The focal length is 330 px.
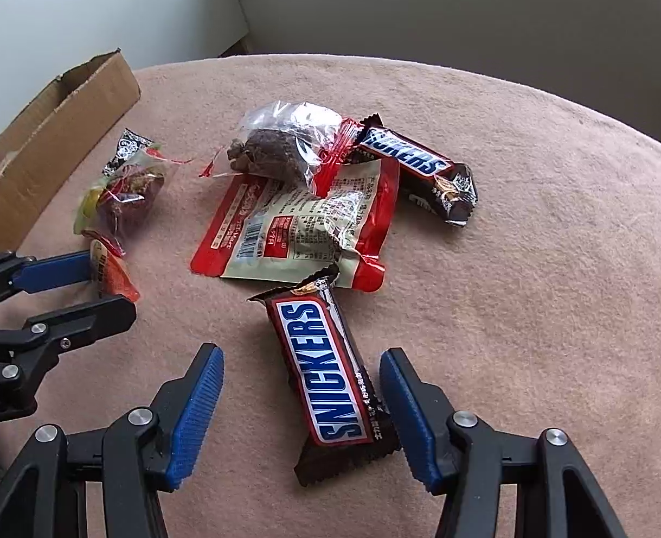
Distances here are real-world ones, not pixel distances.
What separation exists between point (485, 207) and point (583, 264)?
6.3cm

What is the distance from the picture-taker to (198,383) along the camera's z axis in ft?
0.286

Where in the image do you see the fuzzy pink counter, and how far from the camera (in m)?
(567, 250), 0.142 m

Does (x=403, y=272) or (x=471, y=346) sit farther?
(x=403, y=272)

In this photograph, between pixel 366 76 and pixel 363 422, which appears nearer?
pixel 363 422

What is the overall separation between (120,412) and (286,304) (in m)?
0.101

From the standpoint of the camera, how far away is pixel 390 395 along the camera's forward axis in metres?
0.102

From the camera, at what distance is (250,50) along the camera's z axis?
0.716 metres

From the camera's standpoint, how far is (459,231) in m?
0.155

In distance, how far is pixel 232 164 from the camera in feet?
0.591

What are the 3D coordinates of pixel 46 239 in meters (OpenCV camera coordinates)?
(-0.228, -0.024, 0.197)

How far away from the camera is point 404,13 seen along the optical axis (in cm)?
51.7

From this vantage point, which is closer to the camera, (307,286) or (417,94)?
(307,286)

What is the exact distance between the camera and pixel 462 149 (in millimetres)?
182

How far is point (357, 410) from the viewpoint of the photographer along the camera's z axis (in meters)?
0.103

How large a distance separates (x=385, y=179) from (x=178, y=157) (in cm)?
15.4

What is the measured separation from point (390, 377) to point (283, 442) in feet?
0.163

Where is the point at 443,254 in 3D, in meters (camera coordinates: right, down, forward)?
(0.053, -0.006, 0.150)
